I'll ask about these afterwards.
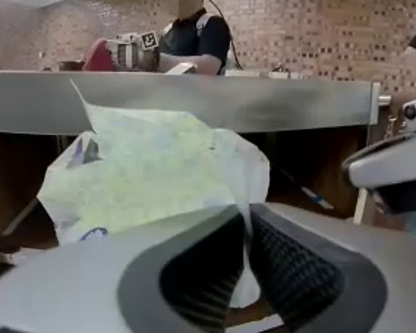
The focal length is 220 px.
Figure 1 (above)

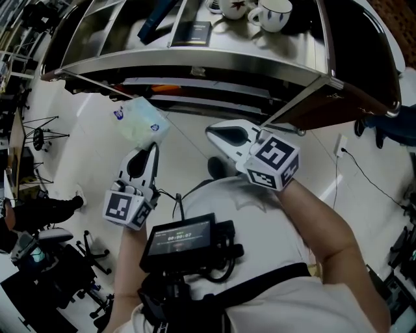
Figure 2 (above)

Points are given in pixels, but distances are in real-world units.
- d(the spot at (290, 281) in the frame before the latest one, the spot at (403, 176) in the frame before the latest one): 134 millimetres.
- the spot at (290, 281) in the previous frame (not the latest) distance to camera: 90 millimetres.
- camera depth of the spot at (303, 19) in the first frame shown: 1718 millimetres.
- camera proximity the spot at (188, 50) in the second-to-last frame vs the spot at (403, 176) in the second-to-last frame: The spot at (403, 176) in the second-to-last frame.
